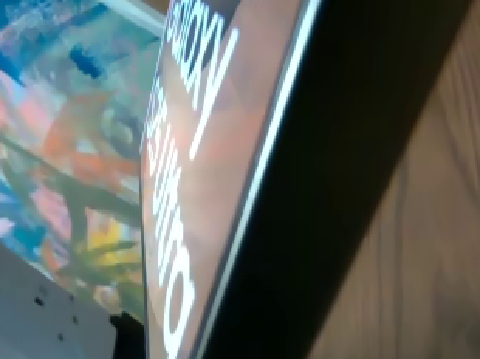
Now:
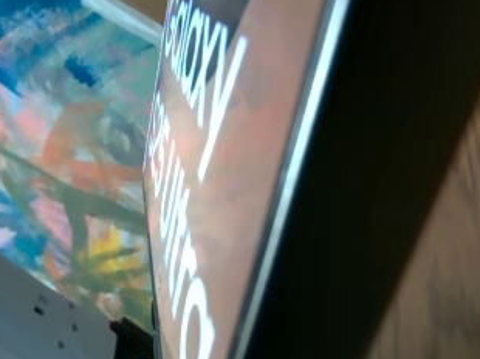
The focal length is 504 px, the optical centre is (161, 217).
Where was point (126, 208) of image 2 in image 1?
[126, 201]
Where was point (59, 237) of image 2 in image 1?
[58, 229]
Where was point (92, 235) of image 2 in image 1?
[91, 228]
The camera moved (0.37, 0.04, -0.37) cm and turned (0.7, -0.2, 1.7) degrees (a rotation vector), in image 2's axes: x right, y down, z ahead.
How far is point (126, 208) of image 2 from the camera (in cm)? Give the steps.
Same point in image 1: (126, 201)
Lens distortion: small
With the camera's turn undone = (126, 201) rotated by (-0.7, 0.2, -1.7) degrees = (127, 208)
Shift in x = 127 − 126 = 1 px, too small to triangulate
Depth ≈ 114.4 cm
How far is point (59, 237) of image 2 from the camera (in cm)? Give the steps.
Same point in image 1: (58, 229)
Lens distortion: small
With the camera's turn undone = (58, 229) rotated by (-0.7, 0.2, -1.7) degrees = (60, 238)
Shift in x = 60 − 59 = 1 px, too small to triangulate
Depth ≈ 129.4 cm
